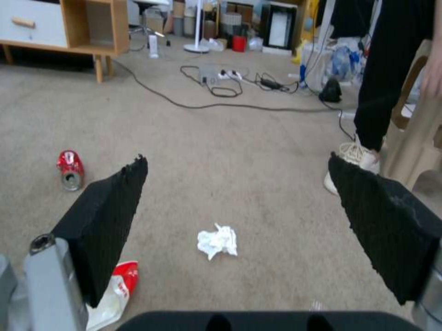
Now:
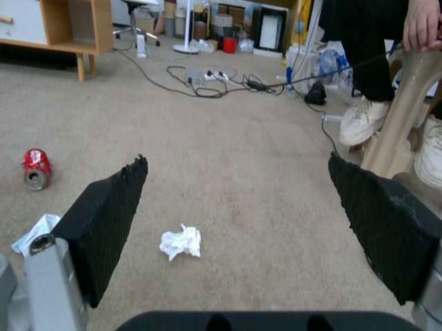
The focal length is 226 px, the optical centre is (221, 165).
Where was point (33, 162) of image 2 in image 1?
[67, 163]
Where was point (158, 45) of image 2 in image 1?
[168, 45]
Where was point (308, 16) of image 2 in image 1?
[317, 12]
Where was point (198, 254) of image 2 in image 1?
[235, 253]
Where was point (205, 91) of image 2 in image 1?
[220, 90]
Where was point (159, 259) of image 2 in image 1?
[198, 258]
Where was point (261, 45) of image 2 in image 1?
[270, 43]
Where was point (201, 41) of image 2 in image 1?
[211, 40]
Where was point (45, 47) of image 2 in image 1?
[65, 49]
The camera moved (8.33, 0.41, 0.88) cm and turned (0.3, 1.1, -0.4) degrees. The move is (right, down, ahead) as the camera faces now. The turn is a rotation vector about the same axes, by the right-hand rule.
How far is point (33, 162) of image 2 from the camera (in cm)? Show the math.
Match in image 1: (67, 163)
Lens distortion: small
Without the rotation = (67, 163) rotated by (-0.3, -1.1, 0.4) degrees = (61, 163)
Parallax in x = 61 - 33 = 28 px
Pixels from centre = 61 - 221 = -160 px
Depth = (focal length * move right - pixels from centre * move ahead) / parallax = (226 * 8.33 - (-160) * 0.88) / 28 = (1882.58 - (-140.8)) / 28 = 2023.38 / 28 = 72.3 cm
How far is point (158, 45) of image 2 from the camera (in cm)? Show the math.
Match in image 1: (168, 45)
Lens distortion: small, but non-square pixels can throw off triangulation
Depth: about 295.5 cm
